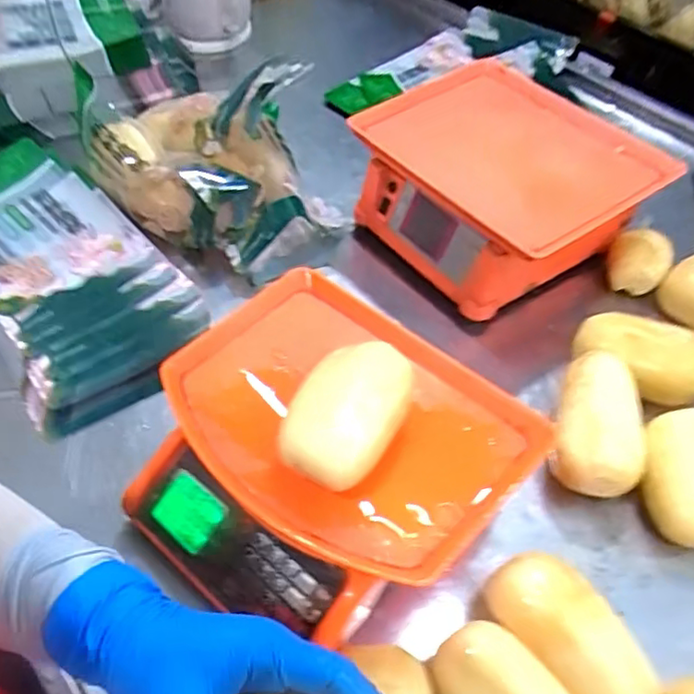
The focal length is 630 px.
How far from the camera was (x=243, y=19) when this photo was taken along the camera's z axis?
1.15 meters

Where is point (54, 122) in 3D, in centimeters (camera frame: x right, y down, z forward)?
(-44.1, -33.1, 95.4)

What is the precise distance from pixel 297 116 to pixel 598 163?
434mm

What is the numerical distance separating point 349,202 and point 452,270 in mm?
215

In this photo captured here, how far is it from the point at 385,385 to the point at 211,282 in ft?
1.30

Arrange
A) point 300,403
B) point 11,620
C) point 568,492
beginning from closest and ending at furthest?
point 11,620
point 300,403
point 568,492

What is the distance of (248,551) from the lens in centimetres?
49.9

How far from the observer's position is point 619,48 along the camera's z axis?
1421 millimetres

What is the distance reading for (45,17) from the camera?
0.97 meters

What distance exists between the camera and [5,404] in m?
0.64

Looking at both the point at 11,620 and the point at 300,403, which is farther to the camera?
the point at 300,403

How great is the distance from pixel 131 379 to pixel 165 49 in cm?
63.9

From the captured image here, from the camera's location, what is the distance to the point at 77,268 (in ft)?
2.42

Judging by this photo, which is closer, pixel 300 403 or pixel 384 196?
pixel 300 403

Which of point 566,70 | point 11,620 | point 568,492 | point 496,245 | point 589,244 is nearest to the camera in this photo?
point 11,620

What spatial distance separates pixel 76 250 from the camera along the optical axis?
29.85 inches

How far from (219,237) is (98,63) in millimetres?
348

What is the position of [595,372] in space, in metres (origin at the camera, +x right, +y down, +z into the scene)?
(0.242, 0.032, 0.679)

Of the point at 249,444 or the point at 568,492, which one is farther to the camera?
the point at 568,492

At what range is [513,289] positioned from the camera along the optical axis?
29.78 inches

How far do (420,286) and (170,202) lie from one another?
332 millimetres

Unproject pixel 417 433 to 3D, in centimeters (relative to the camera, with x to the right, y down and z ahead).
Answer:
(5.4, 7.2, 51.6)

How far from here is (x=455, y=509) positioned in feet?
1.62
